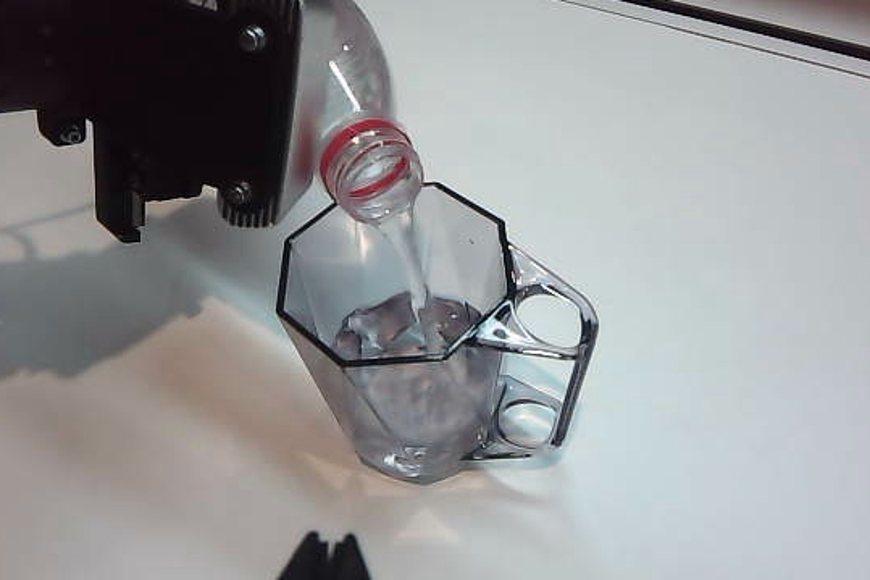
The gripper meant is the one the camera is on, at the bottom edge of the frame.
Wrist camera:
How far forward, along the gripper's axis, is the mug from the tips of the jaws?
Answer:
127 mm.
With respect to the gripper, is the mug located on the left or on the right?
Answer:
Right.
